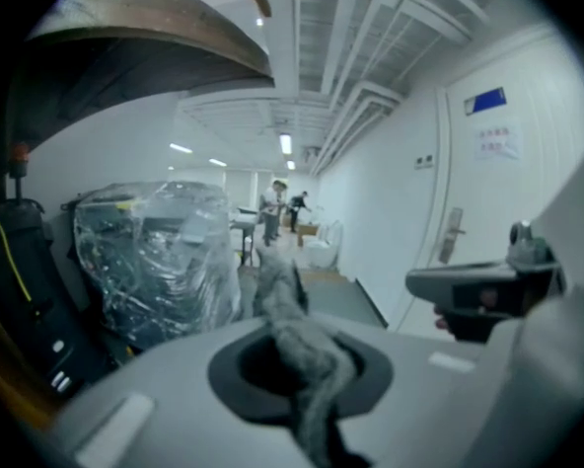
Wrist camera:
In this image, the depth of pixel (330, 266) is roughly 2.95 m.
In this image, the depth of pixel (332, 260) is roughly 2.92 m.
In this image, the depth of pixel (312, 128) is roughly 2.80 m.
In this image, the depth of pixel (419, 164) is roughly 0.93 m.
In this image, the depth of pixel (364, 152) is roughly 2.04 m.
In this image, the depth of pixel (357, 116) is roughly 1.58 m.
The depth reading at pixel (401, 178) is 1.17 m.
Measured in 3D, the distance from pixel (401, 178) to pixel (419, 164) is 0.25 m.
